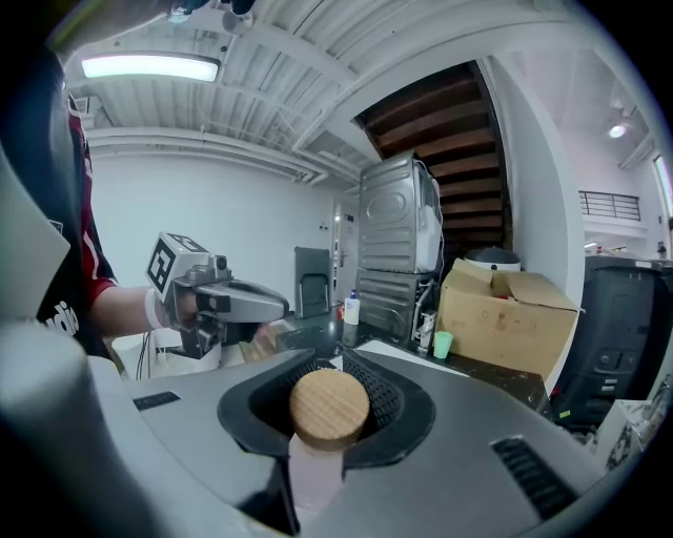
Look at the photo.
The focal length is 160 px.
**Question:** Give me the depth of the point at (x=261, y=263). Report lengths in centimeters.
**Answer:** 212.7 centimeters

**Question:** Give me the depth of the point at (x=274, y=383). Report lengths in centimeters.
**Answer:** 6.3 centimeters

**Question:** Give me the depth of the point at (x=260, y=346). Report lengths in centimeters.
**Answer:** 183.7 centimeters

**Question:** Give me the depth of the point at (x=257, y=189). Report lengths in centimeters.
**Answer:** 200.2 centimeters

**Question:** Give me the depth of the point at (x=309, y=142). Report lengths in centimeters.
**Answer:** 164.1 centimeters

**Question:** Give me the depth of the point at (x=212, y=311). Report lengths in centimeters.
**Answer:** 15.0 centimeters

